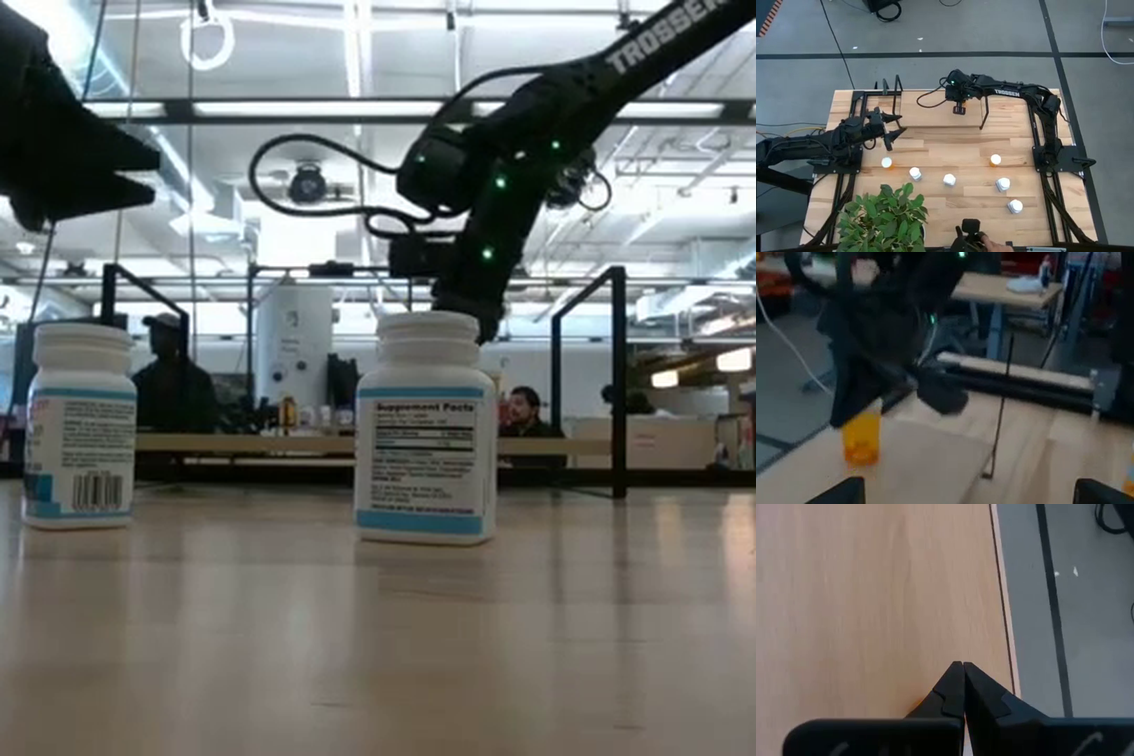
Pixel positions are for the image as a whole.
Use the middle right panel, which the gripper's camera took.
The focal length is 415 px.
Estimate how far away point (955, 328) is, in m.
3.509
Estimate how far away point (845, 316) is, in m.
0.300
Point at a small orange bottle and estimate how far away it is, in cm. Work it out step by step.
Location: (862, 438)
Edges: (841, 431), (879, 432)
Size in the image = √((879 − 841)² + (432 − 431)²) = 38 px
Physical size ≈ 3.8 cm
Depth = focal length × physical size ÷ size in the image = 415 × 3.8 ÷ 38 = 41.5 cm
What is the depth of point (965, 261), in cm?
33.6
